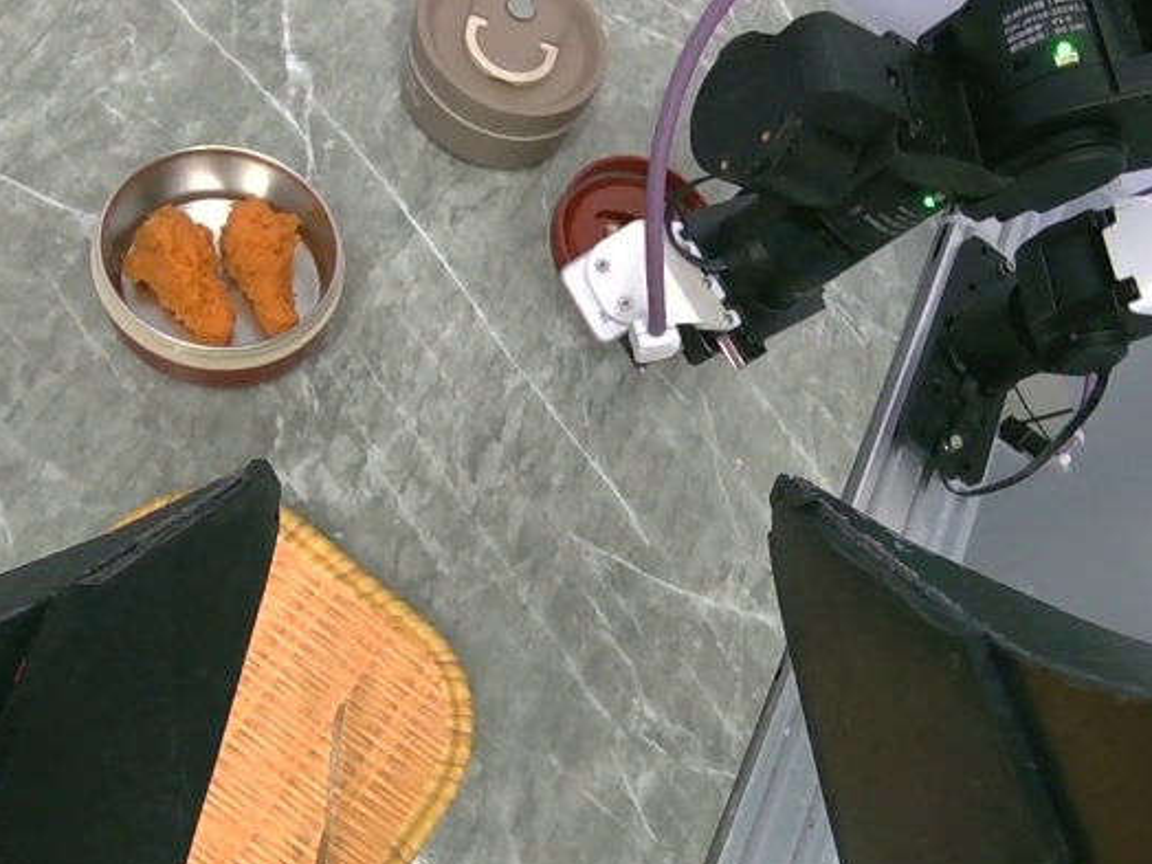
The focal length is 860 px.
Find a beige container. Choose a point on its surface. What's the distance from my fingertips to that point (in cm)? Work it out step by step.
Where the fingertips would meet: pixel (521, 492), depth: about 14.9 cm
Beige container: pixel (506, 56), depth: about 49.5 cm
Forward = object depth - fingertip depth = 49.5 - 14.9 = 34.6 cm
Right of the fingertips: about -2.2 cm
Down from the fingertips: about -21.0 cm
Straight-line distance = sqrt(forward^2 + right^2 + down^2) = sqrt(34.6^2 + (-2.2)^2 + (-21.0)^2) = 40.5 cm
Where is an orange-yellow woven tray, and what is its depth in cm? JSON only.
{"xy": [335, 638], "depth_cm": 40.9}
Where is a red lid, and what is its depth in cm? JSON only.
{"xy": [605, 196], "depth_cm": 55.1}
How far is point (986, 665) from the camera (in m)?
0.075
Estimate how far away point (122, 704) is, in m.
0.098
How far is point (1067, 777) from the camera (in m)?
0.063
